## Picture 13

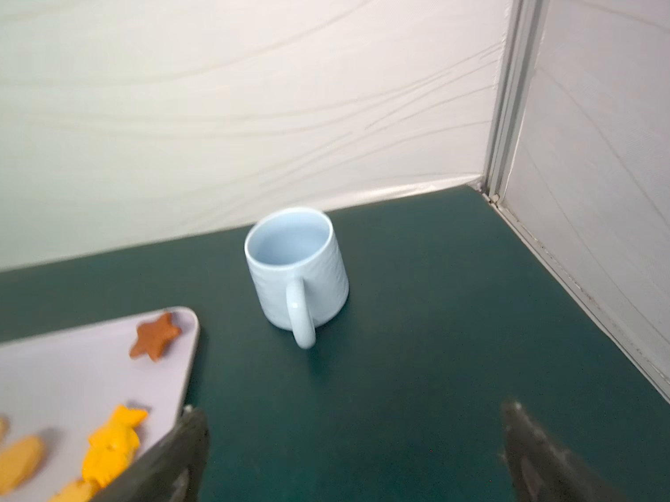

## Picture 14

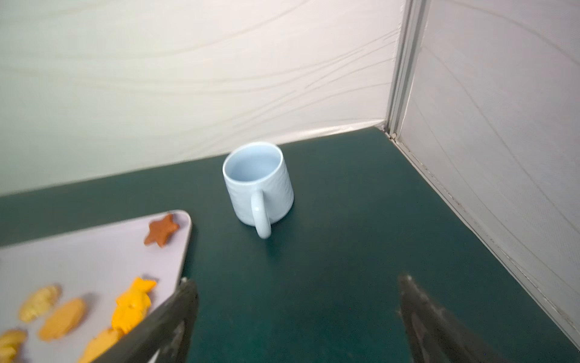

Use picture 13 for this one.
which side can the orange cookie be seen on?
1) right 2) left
2
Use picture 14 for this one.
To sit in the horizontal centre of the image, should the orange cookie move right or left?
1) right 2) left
1
